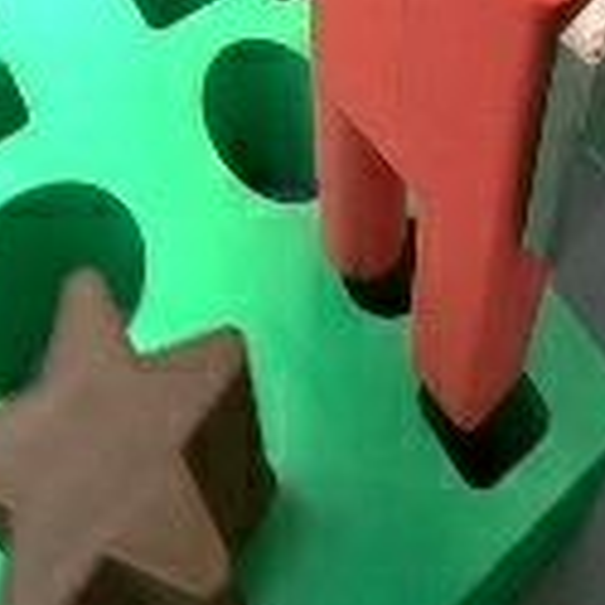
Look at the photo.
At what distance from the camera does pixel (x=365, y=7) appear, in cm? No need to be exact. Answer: 13 cm
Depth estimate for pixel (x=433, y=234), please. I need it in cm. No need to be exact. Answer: 15 cm
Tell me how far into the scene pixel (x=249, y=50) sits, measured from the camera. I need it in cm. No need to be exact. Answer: 24 cm
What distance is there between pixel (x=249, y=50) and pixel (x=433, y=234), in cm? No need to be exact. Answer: 12 cm
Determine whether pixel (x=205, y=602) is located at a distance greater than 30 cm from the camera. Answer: no
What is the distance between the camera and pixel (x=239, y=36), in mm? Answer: 241 mm
